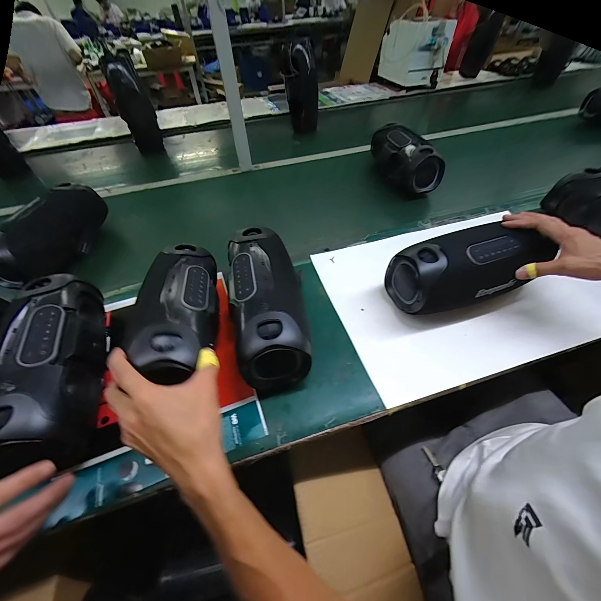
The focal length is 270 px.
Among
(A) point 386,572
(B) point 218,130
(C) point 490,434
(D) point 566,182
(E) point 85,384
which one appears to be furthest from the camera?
(B) point 218,130

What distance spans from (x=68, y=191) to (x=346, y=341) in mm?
787

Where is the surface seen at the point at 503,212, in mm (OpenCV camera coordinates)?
(529, -229, 701)

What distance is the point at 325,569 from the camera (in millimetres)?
408

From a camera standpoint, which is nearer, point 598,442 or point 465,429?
point 598,442

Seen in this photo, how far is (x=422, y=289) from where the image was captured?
45.2cm

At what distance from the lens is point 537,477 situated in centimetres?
25.8

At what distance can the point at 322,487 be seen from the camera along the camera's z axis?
483 millimetres

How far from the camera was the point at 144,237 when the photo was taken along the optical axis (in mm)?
789

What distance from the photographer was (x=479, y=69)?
1.549m

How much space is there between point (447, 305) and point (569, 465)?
27.8 centimetres

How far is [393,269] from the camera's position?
0.501 metres

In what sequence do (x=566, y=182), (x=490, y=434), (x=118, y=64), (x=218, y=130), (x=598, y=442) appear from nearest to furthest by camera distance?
(x=598, y=442) → (x=490, y=434) → (x=566, y=182) → (x=118, y=64) → (x=218, y=130)

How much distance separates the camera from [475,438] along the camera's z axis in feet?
1.669

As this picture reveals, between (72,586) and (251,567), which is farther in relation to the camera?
(72,586)

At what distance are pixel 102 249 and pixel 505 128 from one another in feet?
5.060

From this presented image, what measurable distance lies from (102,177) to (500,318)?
53.59 inches

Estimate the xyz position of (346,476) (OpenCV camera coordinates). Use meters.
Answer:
(0.088, 0.337, 0.510)

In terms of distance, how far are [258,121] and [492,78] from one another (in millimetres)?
1313

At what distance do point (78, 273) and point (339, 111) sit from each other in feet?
4.384

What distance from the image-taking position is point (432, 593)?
17.15 inches

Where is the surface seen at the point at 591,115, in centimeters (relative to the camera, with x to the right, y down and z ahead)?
(110.2, -69.8, 101.8)

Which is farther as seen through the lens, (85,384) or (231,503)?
(85,384)
